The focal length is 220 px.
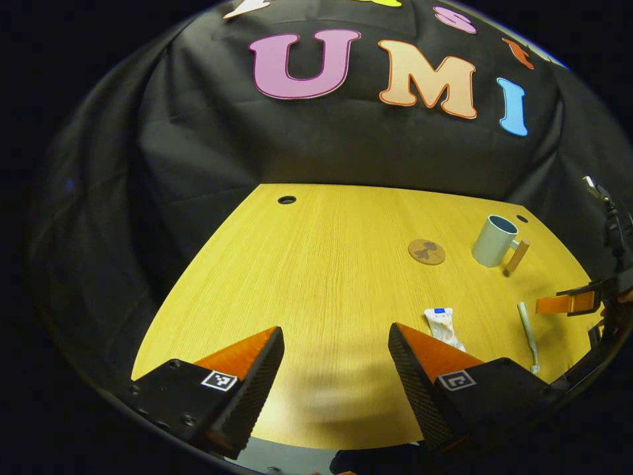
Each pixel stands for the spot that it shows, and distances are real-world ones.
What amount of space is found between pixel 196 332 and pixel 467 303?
43.7 cm

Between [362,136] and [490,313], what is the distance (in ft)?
1.960

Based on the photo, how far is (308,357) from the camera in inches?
8.99

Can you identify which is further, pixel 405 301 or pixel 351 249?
pixel 351 249

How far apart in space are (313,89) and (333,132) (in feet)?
0.537

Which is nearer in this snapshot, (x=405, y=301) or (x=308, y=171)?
(x=405, y=301)

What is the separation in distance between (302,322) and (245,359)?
191 mm

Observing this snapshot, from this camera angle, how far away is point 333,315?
28.2 centimetres

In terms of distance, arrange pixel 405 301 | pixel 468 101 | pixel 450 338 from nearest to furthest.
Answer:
1. pixel 450 338
2. pixel 405 301
3. pixel 468 101

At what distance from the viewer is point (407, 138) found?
0.538 metres

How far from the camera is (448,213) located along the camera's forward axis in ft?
1.711

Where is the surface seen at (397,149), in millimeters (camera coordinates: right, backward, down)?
(245, -566, -313)

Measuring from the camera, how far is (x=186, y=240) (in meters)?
0.700

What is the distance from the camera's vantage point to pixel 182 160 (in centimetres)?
53.4

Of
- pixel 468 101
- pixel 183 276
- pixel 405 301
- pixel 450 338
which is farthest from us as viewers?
pixel 468 101

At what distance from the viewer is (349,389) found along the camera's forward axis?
187 mm

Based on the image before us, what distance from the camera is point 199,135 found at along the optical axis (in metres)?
0.505

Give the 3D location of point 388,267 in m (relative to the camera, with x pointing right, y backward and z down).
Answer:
(0.128, -0.360, 0.061)

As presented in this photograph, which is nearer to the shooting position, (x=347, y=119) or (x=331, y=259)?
(x=331, y=259)

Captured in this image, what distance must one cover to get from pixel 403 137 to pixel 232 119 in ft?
1.709

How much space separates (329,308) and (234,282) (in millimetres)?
167

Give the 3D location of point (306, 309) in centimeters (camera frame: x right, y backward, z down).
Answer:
(-1.7, -29.2, 11.9)

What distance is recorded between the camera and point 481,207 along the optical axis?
1.854 feet
